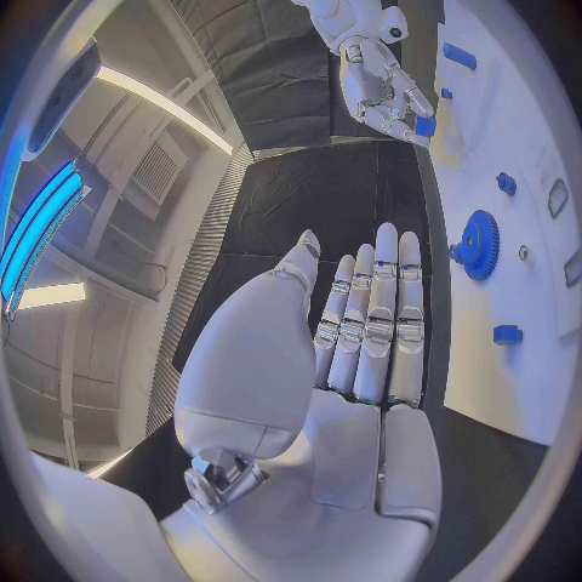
Query: Depth of the surface at (251, 249) from the viewer?
[A] 497.3 cm
[B] 230.5 cm
[C] 106.8 cm
[D] 1072.9 cm
Result: C
Query: Find the depth of the surface at (215, 155).
[A] 75.0 cm
[B] 121.1 cm
[C] 315.8 cm
[D] 195.6 cm
Result: D
Query: In this image, which is closer: the surface at (216, 246) or the surface at (335, 112)?
[A] the surface at (216, 246)
[B] the surface at (335, 112)
Result: B
Query: What depth does the camera see the surface at (158, 243) at?
[A] 165.9 cm
[B] 75.9 cm
Result: A
Query: What's the distance to the surface at (217, 264) from the camera position?
[A] 169.7 cm
[B] 117.6 cm
Result: B
Query: How far does the surface at (330, 131) lie from the point of view of this shot?
[A] 220.1 cm
[B] 104.3 cm
Result: B
